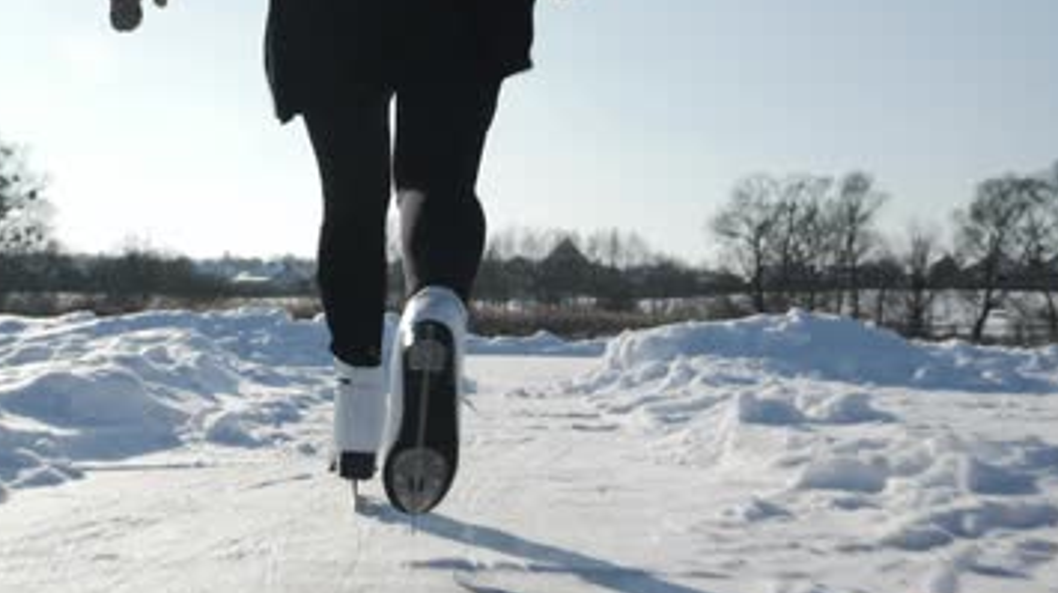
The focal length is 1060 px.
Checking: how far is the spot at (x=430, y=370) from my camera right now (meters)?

I'd say 1.56 m.

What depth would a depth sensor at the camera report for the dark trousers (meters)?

The depth is 1.79 m.

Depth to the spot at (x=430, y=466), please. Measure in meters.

Its depth is about 1.54 m.

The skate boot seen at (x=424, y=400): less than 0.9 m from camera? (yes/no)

no

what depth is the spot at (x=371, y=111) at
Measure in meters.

Close to 1.85 m.

